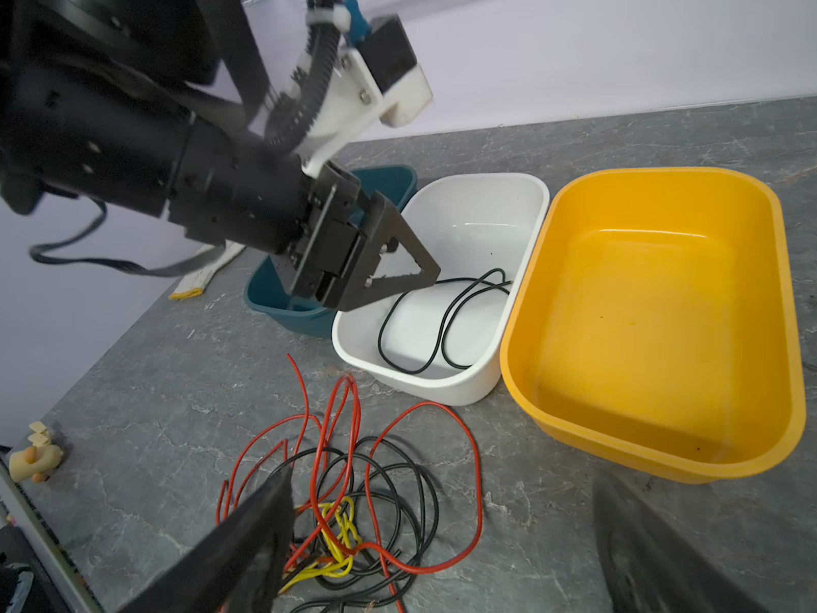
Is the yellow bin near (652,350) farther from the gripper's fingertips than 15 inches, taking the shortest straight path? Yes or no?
No
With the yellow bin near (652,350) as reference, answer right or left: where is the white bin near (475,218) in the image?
Left
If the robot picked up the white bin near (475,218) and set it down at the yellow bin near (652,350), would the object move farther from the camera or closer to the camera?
Closer
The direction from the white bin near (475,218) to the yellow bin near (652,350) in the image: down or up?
Down
